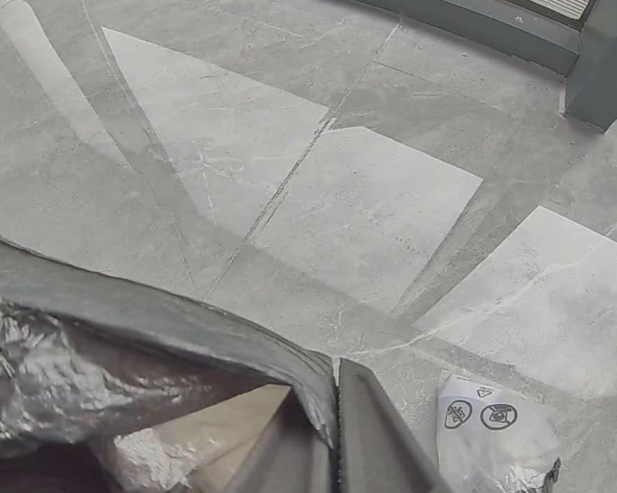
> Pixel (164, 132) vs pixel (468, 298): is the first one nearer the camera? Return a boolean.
False
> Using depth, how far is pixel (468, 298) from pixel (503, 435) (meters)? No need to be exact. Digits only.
0.13
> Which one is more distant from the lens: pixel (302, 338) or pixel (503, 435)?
pixel (302, 338)
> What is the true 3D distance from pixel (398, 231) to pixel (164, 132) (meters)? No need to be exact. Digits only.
0.27
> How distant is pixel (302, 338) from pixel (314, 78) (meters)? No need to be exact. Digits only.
0.29
